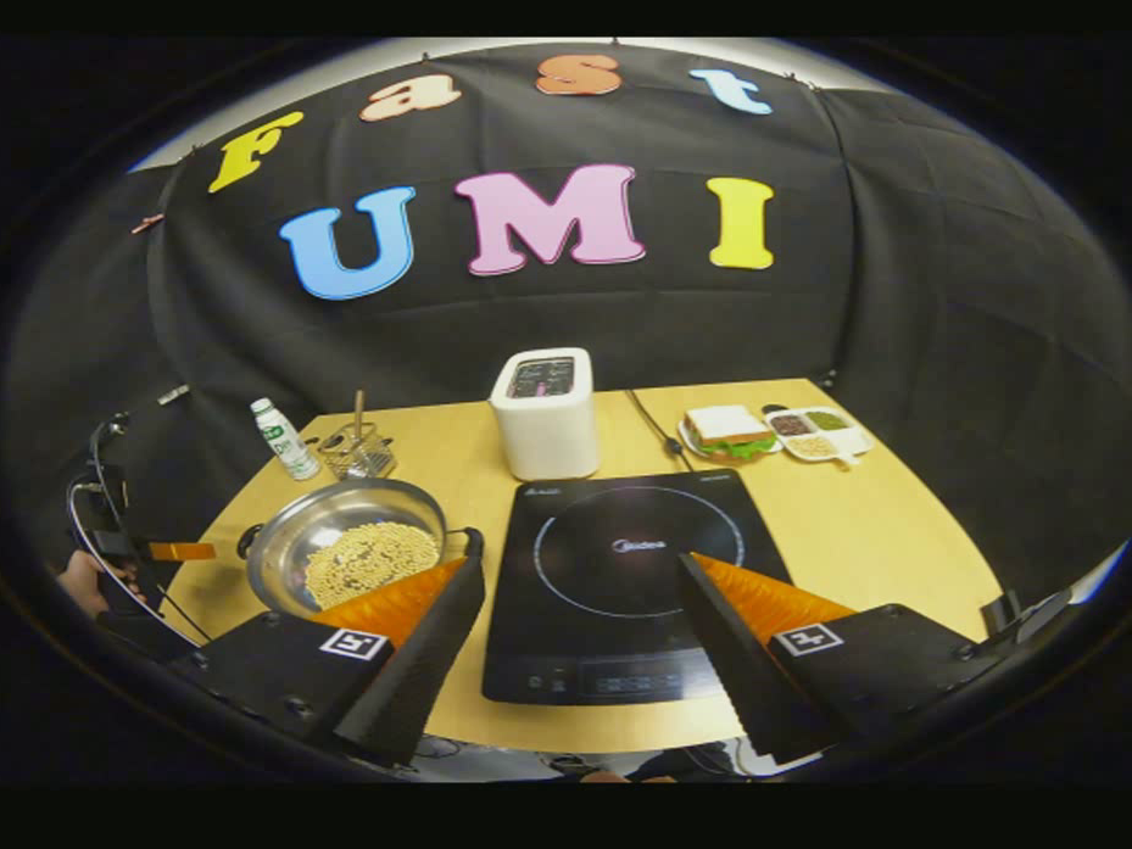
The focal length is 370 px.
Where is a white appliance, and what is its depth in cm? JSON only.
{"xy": [541, 396], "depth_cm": 44.9}
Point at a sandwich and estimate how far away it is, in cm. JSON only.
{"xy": [736, 442], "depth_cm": 48.6}
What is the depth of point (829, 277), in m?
0.669
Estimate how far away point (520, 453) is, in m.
0.502
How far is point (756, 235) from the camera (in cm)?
62.1
